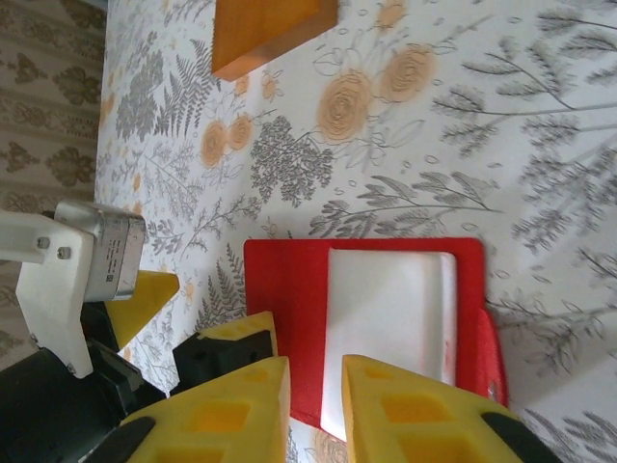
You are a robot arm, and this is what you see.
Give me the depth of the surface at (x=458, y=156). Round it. roughly 17 cm
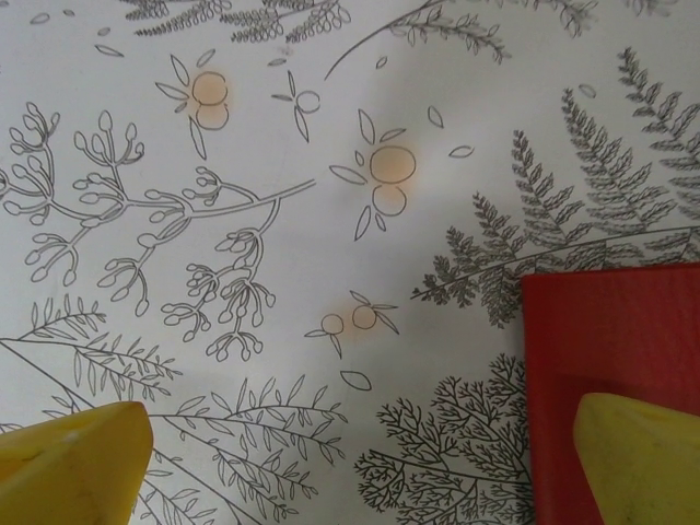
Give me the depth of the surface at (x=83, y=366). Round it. roughly 12 cm
